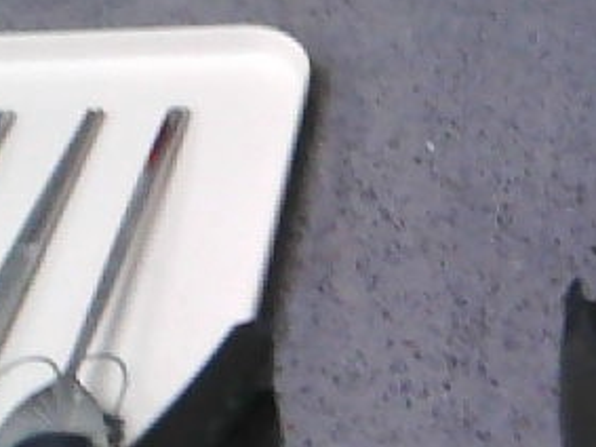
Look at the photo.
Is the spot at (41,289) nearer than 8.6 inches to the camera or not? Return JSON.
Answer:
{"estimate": false}
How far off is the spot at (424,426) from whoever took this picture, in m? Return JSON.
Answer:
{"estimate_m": 0.306}
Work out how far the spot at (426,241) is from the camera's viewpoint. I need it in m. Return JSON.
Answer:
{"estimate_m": 0.356}
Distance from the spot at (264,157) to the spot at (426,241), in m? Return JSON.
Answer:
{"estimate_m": 0.077}
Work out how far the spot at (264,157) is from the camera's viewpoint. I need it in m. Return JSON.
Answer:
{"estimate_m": 0.397}
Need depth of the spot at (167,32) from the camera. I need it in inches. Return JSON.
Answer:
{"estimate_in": 17.5}
